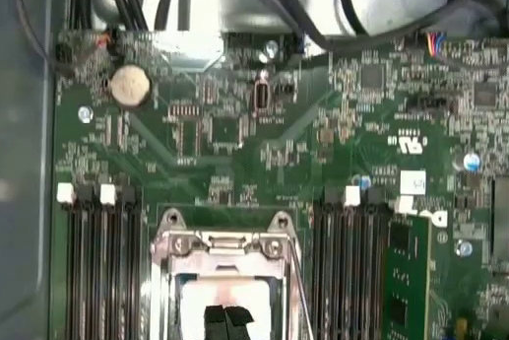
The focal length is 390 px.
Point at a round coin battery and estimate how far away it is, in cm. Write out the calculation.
Position in the image: (129, 86)
Edges: (118, 67), (141, 105)
Size in pixels = √((141 - 118)² + (105 - 67)²) = 44 px
Actual size ≈ 2.2 cm
Depth = focal length × actual size / size in pixels = 390 × 2.2 / 44 = 19.5 cm
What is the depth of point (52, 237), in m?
0.200
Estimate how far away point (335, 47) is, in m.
0.187
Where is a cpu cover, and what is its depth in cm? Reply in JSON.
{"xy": [159, 299], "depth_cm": 19.7}
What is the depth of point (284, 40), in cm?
19.9
